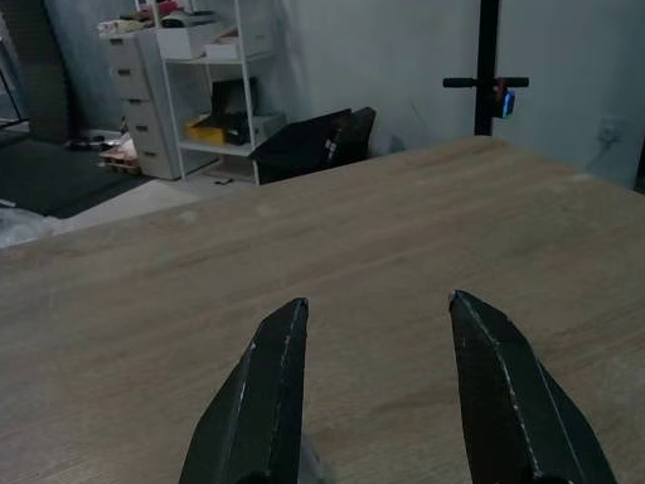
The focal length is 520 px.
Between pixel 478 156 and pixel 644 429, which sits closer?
pixel 644 429

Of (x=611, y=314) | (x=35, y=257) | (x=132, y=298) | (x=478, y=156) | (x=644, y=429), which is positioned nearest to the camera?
(x=644, y=429)

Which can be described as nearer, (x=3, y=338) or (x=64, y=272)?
(x=3, y=338)

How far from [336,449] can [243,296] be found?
170mm

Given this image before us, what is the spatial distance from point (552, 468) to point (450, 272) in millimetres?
369

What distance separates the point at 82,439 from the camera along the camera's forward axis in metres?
0.305

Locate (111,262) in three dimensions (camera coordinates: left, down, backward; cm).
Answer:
(19.6, 2.0, -48.7)

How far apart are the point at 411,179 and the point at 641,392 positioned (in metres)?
0.357

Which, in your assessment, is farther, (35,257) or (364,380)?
(35,257)

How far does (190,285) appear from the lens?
0.443m

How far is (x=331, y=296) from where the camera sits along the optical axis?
410 mm

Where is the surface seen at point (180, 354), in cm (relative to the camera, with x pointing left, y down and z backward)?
(9.8, 7.9, -36.3)

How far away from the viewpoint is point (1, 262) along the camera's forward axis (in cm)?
50.7

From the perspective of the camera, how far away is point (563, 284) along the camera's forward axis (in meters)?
0.399

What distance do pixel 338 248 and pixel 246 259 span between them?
0.277 feet

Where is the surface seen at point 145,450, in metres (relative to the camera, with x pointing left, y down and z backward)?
(0.099, 0.118, -0.294)

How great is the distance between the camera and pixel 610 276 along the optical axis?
15.83 inches

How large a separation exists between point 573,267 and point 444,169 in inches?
9.37

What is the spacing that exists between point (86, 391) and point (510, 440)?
330 millimetres

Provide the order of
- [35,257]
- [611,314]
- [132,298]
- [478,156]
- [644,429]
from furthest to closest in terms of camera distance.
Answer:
[478,156]
[35,257]
[132,298]
[611,314]
[644,429]

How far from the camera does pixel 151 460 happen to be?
28.7 cm

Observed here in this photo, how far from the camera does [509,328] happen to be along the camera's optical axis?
0.306 ft

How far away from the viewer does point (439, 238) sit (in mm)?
476
